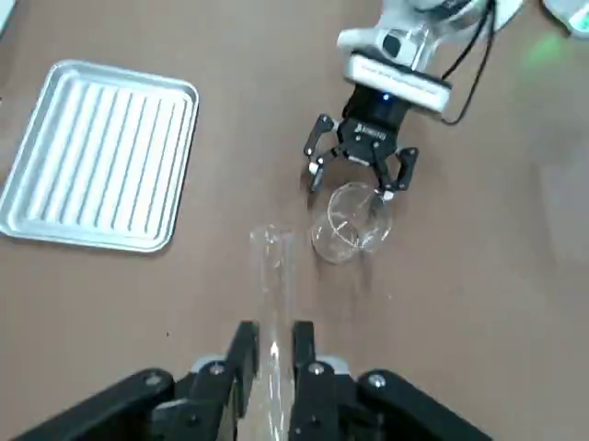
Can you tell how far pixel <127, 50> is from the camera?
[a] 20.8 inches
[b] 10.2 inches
a
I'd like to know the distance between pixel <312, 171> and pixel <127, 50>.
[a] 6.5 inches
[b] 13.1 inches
b
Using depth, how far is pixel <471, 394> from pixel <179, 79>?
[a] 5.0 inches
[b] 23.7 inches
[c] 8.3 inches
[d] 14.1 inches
b
